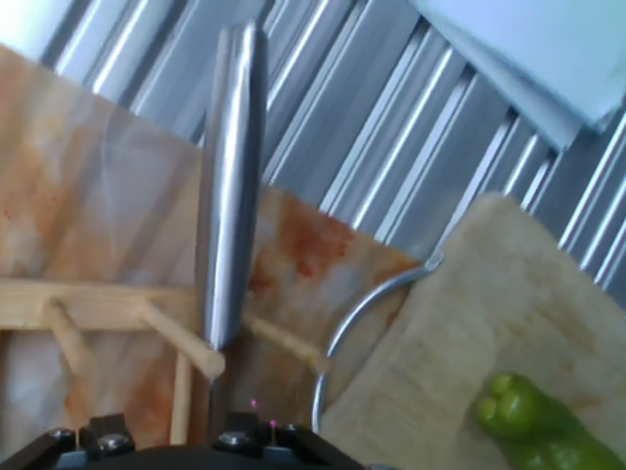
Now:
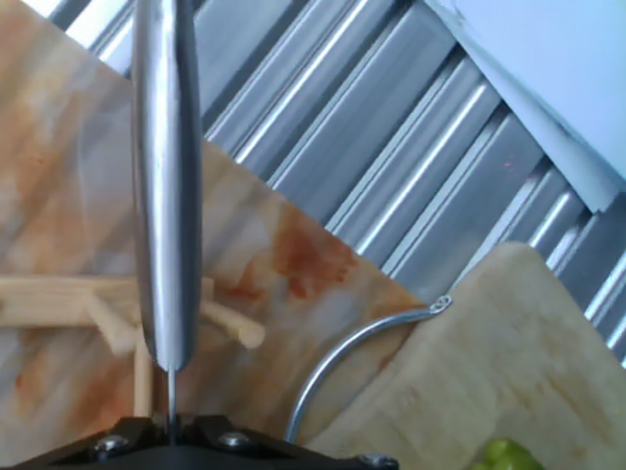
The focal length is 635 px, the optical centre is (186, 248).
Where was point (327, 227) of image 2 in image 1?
[323, 209]
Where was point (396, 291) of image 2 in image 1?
[393, 255]
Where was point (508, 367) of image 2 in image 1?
[499, 306]
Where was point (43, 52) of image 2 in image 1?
[38, 95]
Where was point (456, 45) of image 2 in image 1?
[420, 18]
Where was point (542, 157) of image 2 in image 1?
[508, 108]
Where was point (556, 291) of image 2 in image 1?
[534, 230]
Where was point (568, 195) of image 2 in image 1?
[536, 138]
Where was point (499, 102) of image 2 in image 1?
[466, 63]
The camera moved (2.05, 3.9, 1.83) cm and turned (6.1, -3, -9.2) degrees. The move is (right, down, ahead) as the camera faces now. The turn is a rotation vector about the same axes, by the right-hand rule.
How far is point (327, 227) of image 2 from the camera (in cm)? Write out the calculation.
Match in image 1: (323, 209)
Lens distortion: small
Corrected for the turn = (323, 209) rotated by (-6.1, 3, 9.2) degrees = (357, 302)
Parallax in y = 302 − 227 = 75 px
Pixels from centre = 302 − 248 = 54 px
Depth = (focal length × move down − pixels from centre × move ahead) / parallax = (635 × 3.9 − 54 × 1.83) / 75 = (2476.5 − 98.82) / 75 = 2377.68 / 75 = 31.7 cm
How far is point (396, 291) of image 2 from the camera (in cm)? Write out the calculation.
Match in image 1: (393, 255)
Lens distortion: small
Corrected for the turn = (393, 255) rotated by (-6.1, 3, 9.2) degrees = (423, 360)
Parallax in y = 360 − 291 = 69 px
Pixels from centre = 360 − 248 = 112 px
Depth = (focal length × move down − pixels from centre × move ahead) / parallax = (635 × 3.9 − 112 × 1.83) / 69 = (2476.5 − 204.96) / 69 = 2271.54 / 69 = 32.9 cm
